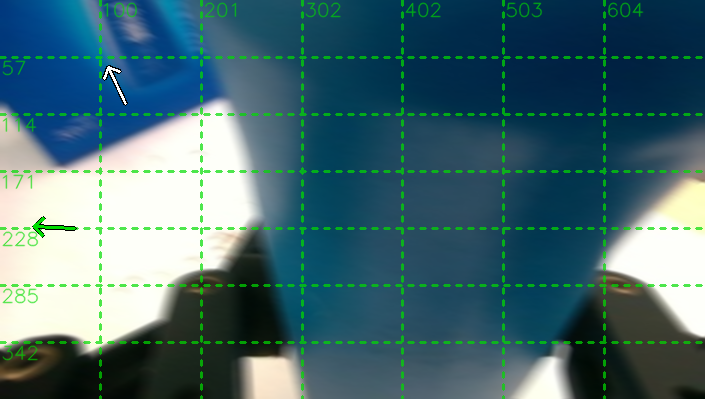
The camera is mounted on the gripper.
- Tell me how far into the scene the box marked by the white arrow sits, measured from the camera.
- That's 33.7 centimeters.
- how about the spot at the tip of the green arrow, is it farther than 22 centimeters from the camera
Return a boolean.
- True
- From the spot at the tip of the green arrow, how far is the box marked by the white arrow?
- Estimated: 15.8 centimeters.
